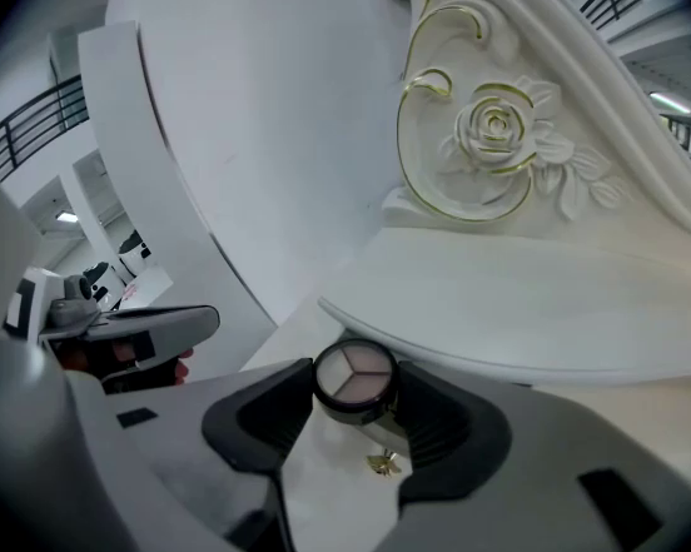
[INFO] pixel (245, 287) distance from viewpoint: 0.887 m
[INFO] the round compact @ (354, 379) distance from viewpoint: 0.095 m
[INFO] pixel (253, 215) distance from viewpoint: 0.426 m
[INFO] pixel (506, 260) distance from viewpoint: 0.122 m
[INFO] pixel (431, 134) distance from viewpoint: 0.126 m
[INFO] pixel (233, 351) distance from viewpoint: 0.884 m
